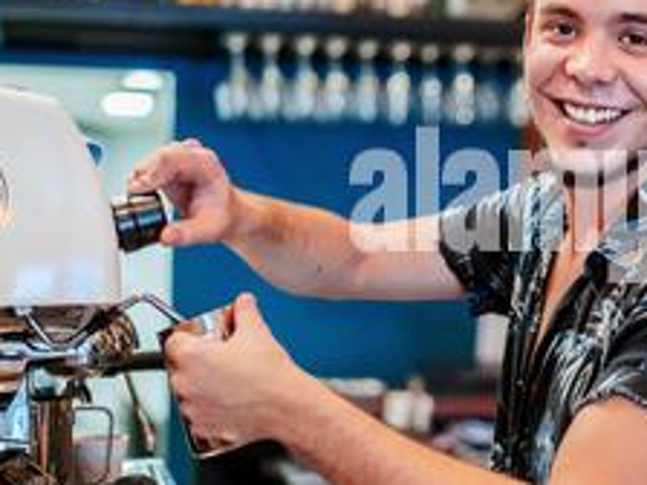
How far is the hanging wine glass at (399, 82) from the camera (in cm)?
283.8
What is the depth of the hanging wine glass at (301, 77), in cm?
224.7
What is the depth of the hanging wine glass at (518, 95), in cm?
274.6
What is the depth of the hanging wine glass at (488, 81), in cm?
241.2
